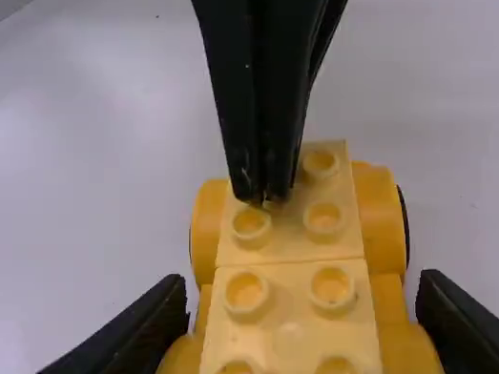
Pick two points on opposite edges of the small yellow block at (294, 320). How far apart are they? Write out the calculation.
Actual size: about 3.1 cm
Edge pixels: (209, 320), (374, 320)
Size in the image = 374 - 209 = 165 px
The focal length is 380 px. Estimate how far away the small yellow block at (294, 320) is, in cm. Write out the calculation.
Distance from the camera = focal length * actual size / size in the image = 380 * 3.1 / 165 = 7.1 cm
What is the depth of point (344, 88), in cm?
19.2
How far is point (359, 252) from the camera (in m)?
0.078
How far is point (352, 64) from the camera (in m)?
0.207
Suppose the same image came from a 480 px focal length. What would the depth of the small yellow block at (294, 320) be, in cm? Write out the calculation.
Distance from the camera = focal length * actual size / size in the image = 480 * 3.1 / 165 = 9.0 cm
